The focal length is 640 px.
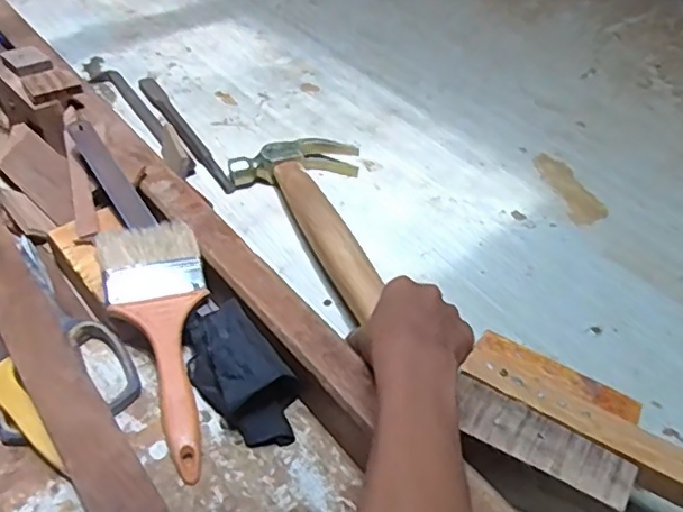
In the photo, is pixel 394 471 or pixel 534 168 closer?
pixel 394 471

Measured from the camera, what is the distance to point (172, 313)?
1.461 feet

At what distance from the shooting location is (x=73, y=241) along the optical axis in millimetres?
490

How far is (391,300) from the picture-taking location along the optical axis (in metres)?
0.418

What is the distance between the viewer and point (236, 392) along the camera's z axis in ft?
1.317

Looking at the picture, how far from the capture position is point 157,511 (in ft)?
1.123

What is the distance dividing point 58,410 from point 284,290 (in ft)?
0.536

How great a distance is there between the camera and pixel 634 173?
26.41 inches

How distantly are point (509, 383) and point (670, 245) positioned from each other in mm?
295

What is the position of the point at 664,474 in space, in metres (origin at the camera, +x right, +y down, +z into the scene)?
(0.180, 0.122, 0.355)

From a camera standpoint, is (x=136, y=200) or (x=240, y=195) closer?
(x=136, y=200)

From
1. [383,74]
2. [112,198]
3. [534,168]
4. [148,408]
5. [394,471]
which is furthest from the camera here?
[383,74]

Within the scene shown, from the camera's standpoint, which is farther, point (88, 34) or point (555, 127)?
point (88, 34)

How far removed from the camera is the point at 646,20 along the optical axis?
0.965 meters

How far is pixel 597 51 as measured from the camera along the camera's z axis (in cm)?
87.5

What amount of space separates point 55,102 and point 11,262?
19.0cm

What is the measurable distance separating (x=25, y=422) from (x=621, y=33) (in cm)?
91.1

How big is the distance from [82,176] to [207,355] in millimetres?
219

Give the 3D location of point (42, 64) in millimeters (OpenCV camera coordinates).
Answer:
(-290, -185, 615)

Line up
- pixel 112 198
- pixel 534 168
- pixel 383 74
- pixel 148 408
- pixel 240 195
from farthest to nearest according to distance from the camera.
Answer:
pixel 383 74 → pixel 534 168 → pixel 240 195 → pixel 112 198 → pixel 148 408

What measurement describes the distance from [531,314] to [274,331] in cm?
22.0

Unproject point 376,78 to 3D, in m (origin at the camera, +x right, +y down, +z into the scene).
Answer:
(0.045, -0.226, 0.807)

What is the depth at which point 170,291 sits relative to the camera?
45.2 centimetres
